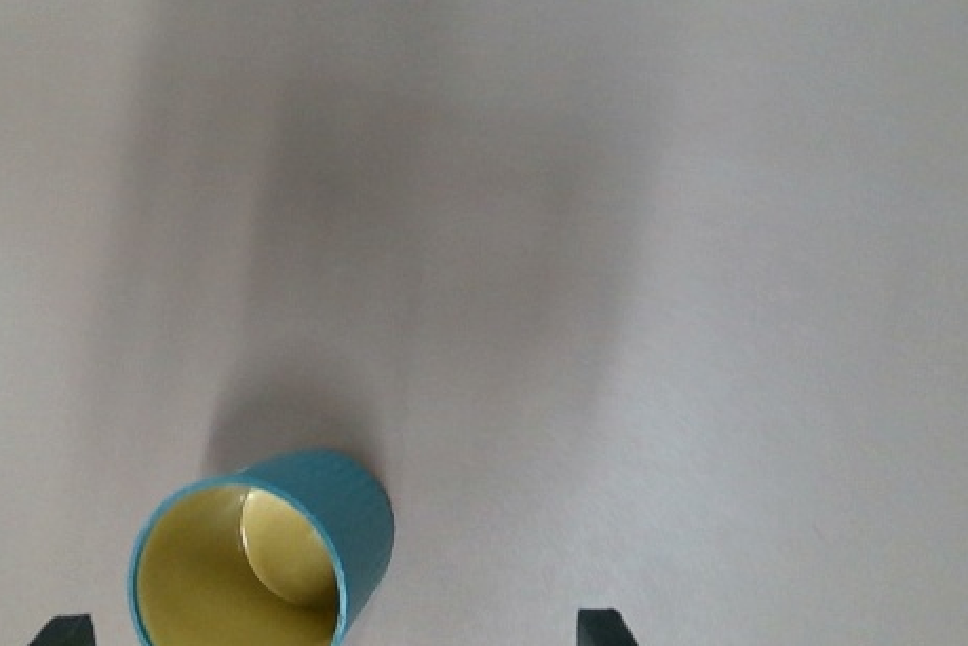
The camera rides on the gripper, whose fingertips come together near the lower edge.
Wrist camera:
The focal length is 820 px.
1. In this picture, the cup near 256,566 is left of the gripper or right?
left
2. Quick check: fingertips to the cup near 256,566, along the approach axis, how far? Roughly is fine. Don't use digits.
two hundred two millimetres
